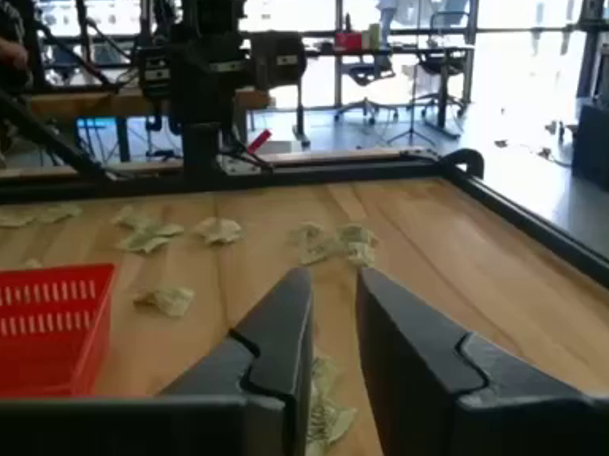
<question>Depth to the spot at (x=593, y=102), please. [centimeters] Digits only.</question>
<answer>330.1</answer>
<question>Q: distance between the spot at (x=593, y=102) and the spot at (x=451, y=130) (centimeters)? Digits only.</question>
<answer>113.2</answer>
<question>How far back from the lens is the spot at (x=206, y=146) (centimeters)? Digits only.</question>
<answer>73.1</answer>
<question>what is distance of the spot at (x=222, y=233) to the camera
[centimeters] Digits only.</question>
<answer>60.0</answer>
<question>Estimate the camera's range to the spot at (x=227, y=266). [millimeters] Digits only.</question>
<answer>530</answer>
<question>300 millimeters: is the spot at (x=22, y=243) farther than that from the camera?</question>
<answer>yes</answer>
